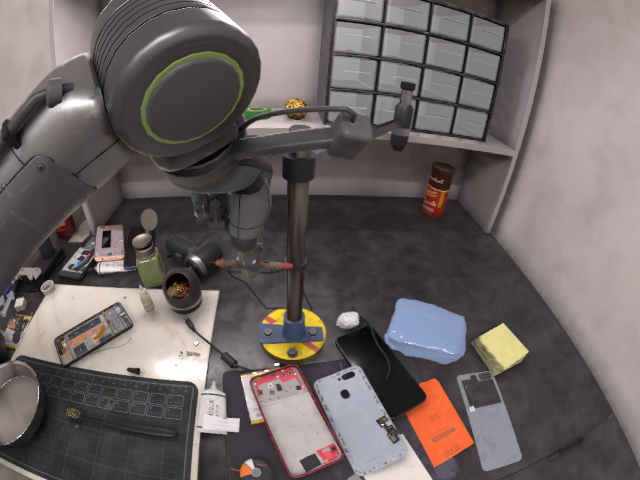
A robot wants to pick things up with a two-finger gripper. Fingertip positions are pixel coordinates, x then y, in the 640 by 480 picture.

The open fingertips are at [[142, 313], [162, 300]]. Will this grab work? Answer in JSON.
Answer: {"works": false, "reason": "misses"}

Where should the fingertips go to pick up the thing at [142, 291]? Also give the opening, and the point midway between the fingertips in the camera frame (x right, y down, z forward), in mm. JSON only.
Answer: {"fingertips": [[134, 305], [158, 293]], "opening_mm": 48, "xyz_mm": [-293, 101, 458]}

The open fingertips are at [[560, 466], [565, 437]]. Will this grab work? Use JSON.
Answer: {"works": false, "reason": "slips"}

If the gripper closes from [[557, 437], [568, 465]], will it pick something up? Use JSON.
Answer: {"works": true}

